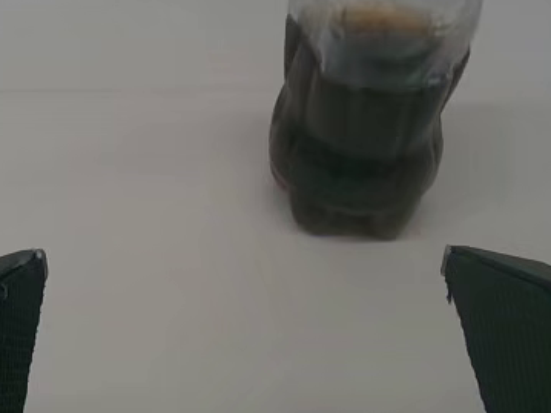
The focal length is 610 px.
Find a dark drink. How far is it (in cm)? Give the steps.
Location: (361, 135)
Endpoints: (286, 22), (472, 41)
Apparent span = √((472 − 286)² + (41 − 22)²) = 187 px
Actual span ≈ 5.9 cm
Depth = focal length × actual span ÷ apparent span = 610 × 5.9 ÷ 187 = 19.2 cm
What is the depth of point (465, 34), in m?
0.177
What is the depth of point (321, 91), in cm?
19.1
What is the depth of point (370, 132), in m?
0.192
